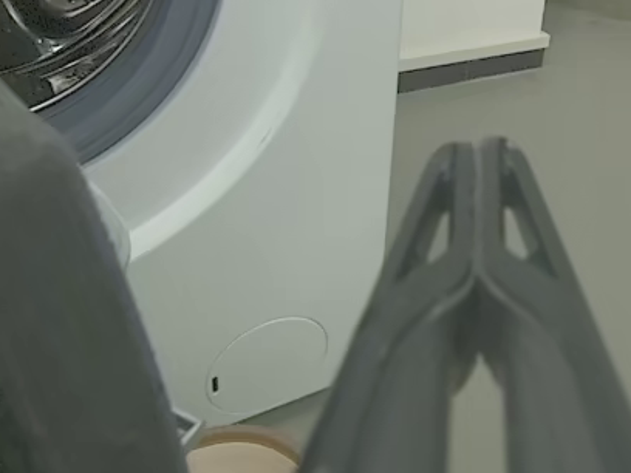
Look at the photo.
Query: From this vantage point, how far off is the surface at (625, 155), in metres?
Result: Looks like 1.153 m.
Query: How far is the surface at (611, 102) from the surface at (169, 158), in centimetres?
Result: approx 95.9 cm
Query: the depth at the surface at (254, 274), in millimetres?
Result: It's roughly 675 mm from the lens.
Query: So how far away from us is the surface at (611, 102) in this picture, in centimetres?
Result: Depth: 129.6 cm.
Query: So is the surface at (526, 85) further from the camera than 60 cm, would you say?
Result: yep
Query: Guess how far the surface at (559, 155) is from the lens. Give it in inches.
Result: Around 45.4 in.
